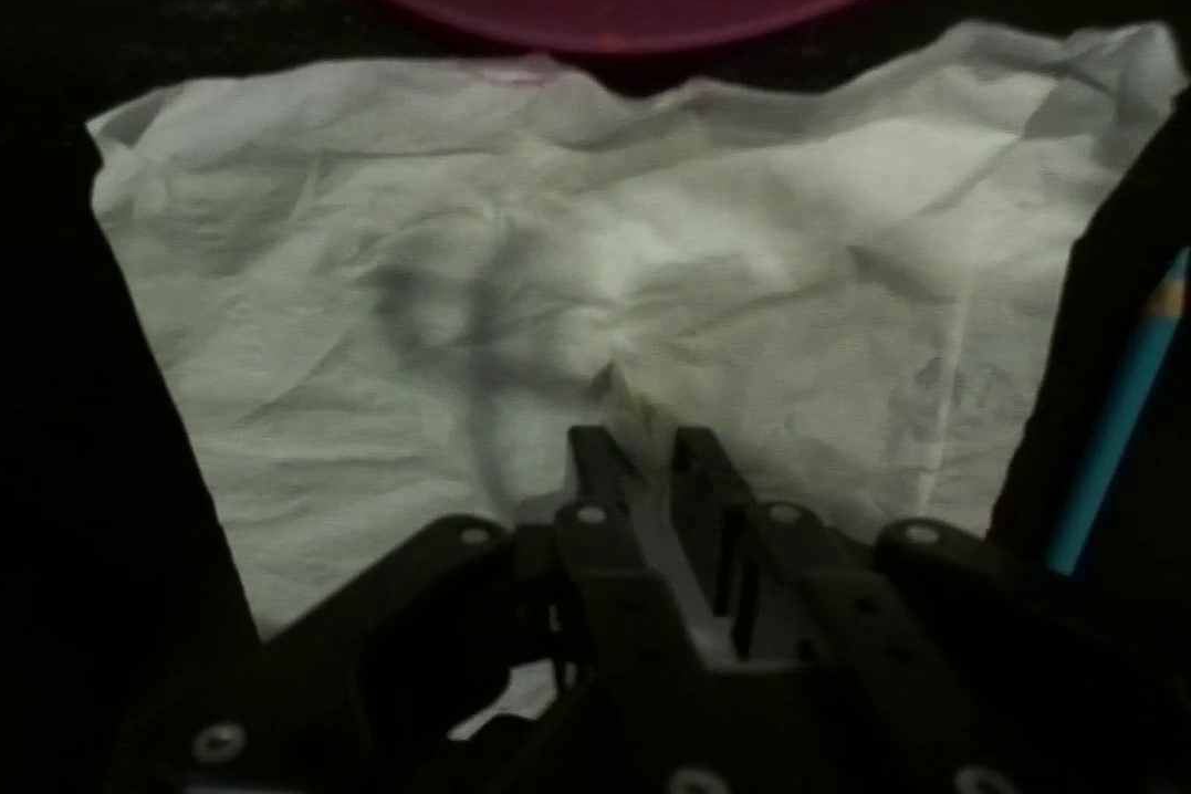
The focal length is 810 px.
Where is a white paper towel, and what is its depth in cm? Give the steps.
Position in the image: (436, 244)
Edge pixels: (162, 366), (1074, 238)
Apparent span = √((1074 − 162)² + (366 − 238)²) = 921 px
Physical span ≈ 20.5 cm
Distance = focal length × physical span / apparent span = 810 × 20.5 / 921 = 18.0 cm
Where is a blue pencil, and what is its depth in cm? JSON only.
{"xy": [1149, 347], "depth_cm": 18.0}
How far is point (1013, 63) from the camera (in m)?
0.145
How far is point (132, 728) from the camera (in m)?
0.270
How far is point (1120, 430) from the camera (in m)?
0.191
